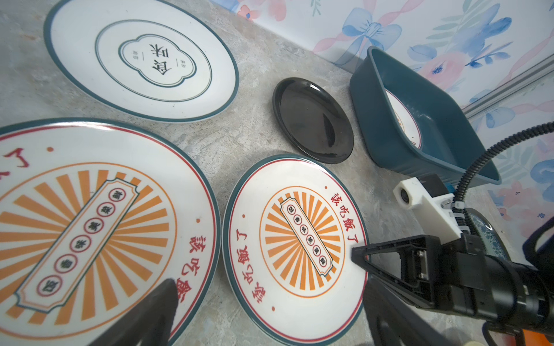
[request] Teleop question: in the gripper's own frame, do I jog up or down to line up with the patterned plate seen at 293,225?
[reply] down
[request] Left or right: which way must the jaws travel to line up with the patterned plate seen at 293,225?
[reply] right
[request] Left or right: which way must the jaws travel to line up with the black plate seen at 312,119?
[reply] right
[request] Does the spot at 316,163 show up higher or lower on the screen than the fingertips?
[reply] higher
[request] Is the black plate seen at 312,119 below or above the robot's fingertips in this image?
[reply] above
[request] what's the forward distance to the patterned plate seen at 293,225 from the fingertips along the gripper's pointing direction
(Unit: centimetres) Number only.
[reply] 11.3
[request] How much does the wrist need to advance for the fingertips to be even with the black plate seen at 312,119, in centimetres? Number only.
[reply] 25.9
